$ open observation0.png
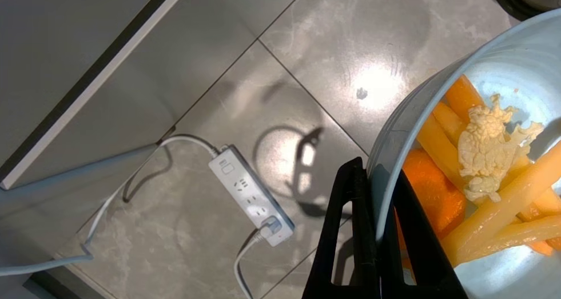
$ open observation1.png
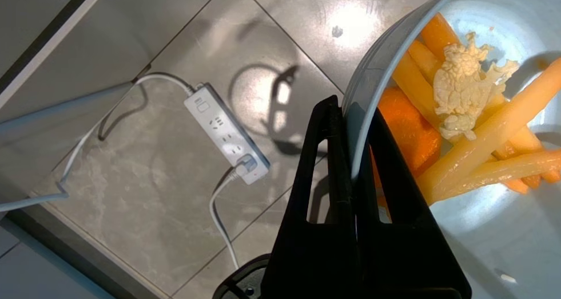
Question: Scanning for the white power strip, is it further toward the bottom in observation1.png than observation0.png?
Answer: no

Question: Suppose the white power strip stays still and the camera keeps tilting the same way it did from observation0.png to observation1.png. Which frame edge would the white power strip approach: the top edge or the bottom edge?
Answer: the top edge

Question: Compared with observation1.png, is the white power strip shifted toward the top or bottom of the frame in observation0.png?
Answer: bottom

